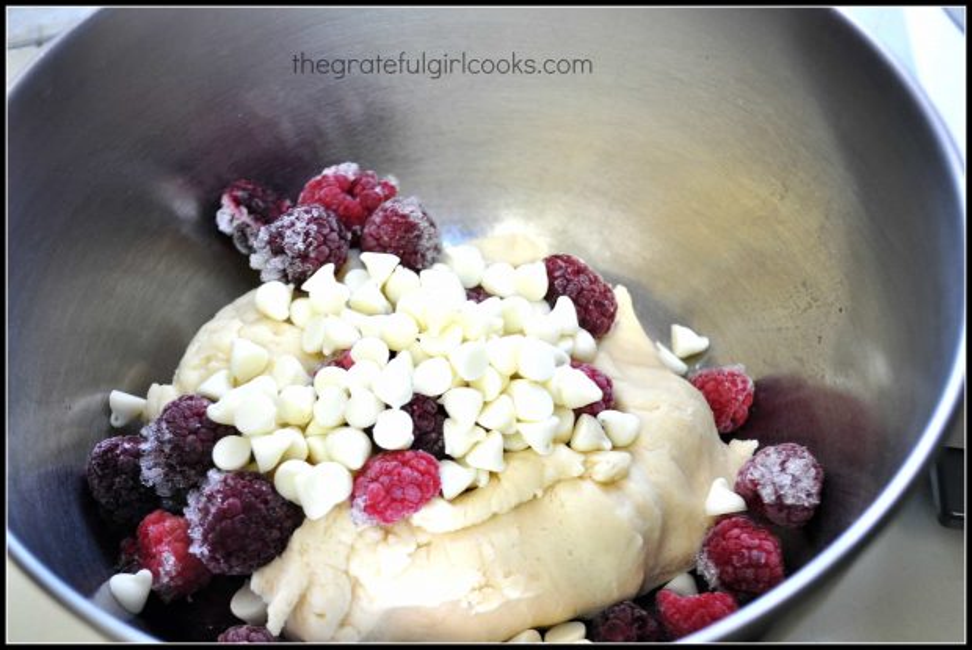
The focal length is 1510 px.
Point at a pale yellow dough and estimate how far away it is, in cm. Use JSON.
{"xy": [508, 519], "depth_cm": 27.9}
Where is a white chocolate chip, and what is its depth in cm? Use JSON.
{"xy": [323, 487], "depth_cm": 27.2}
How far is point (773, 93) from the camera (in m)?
0.32
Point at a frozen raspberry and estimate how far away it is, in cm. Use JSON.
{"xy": [239, 522], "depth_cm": 27.0}
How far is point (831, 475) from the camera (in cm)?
29.1
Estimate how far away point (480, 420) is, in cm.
28.3
